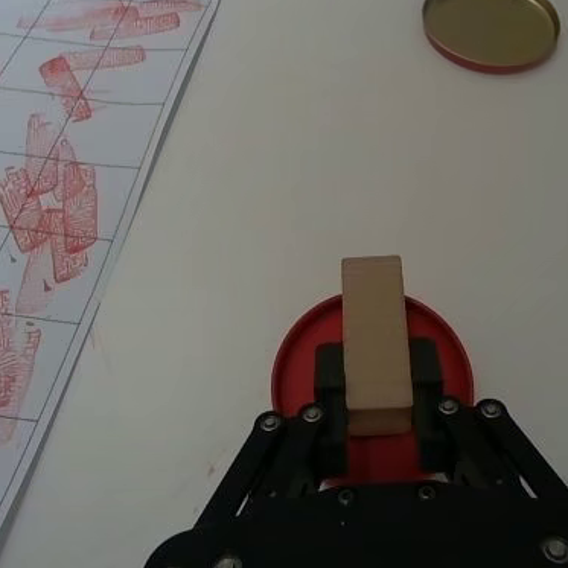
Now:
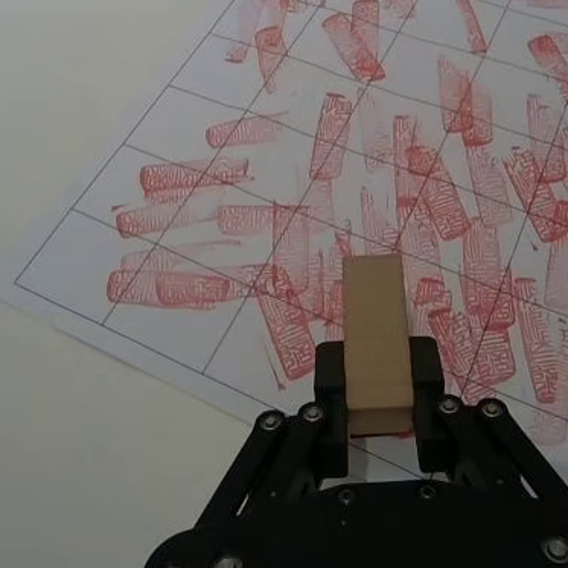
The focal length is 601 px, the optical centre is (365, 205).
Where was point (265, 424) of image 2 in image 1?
on the gripper
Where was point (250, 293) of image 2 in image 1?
out of view
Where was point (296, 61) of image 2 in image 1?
out of view
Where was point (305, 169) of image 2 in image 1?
out of view
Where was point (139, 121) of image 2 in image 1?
out of view
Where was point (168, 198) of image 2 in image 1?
out of view
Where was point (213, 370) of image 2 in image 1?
out of view
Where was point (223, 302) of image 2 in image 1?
out of view
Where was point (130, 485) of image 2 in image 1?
out of view
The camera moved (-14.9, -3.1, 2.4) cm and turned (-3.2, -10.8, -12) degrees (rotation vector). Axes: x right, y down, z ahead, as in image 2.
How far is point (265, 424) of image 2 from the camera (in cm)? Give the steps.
In image 1: it moves with the camera, so can't triangulate
Depth ≈ 15.7 cm
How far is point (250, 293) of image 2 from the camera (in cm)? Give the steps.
In image 1: out of view, so can't triangulate
Depth ≈ 21.2 cm
